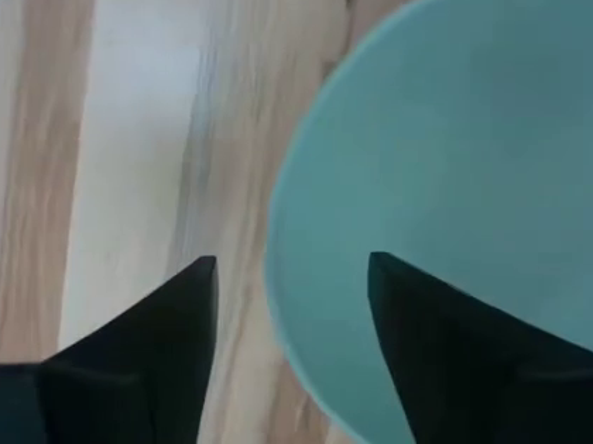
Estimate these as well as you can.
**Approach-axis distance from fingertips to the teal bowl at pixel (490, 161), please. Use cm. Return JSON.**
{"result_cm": 7.8}

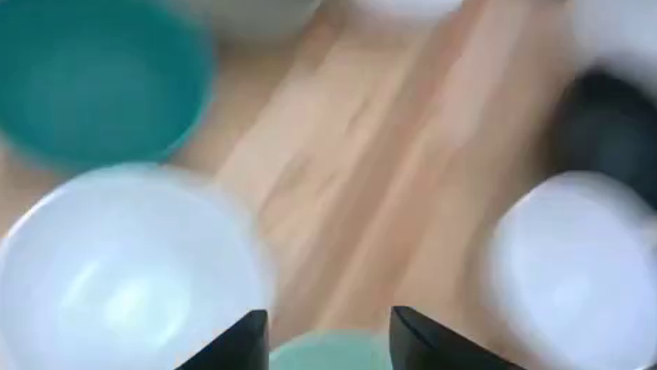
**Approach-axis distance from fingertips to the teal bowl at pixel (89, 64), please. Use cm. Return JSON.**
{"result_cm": 27.0}

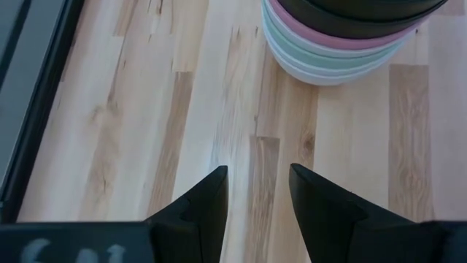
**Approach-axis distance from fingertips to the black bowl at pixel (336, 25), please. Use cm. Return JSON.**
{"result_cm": 8.7}

